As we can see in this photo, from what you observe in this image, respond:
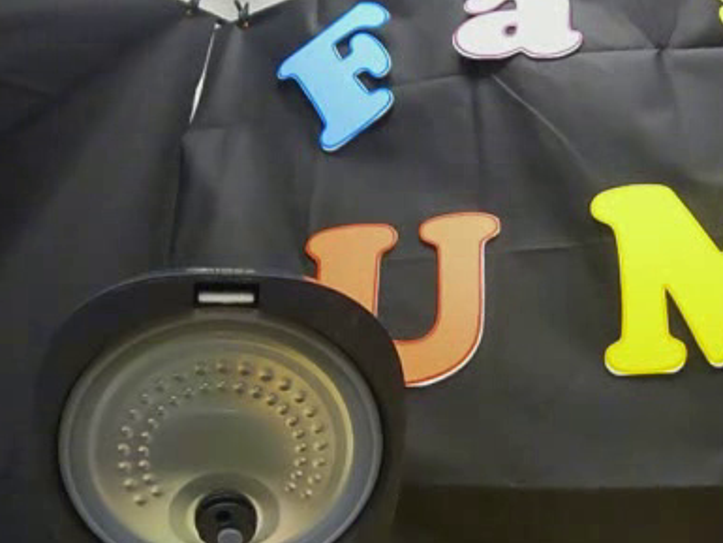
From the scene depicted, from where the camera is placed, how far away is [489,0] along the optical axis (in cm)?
97.4

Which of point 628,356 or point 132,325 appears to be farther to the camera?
point 628,356

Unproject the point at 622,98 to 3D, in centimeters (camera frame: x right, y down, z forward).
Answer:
(37.7, -31.2, 80.0)

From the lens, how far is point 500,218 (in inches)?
33.14

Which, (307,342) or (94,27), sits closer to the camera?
(307,342)

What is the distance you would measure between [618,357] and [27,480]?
2.972ft

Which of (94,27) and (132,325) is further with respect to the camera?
(94,27)

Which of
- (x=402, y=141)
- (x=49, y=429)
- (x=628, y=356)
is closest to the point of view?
(x=49, y=429)

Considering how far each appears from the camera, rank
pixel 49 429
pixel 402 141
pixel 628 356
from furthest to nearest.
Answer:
pixel 402 141, pixel 628 356, pixel 49 429

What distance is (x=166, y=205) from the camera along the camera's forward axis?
112.7 cm

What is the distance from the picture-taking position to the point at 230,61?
125.9 cm

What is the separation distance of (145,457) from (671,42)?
0.939 metres

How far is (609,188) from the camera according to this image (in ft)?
2.531

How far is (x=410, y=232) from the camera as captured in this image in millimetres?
907

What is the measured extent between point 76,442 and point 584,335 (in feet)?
2.079

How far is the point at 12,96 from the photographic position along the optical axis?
2.926ft

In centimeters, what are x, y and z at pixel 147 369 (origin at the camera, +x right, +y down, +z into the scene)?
(-11.5, 5.5, 29.9)

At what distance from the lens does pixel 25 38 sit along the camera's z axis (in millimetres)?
917

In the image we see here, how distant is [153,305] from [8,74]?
0.916 m

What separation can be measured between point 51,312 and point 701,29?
116.3 centimetres

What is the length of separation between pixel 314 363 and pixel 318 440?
58 mm

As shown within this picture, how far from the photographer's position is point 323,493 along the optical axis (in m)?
0.343

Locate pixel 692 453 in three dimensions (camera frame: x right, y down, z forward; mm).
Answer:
(416, 240, 628)
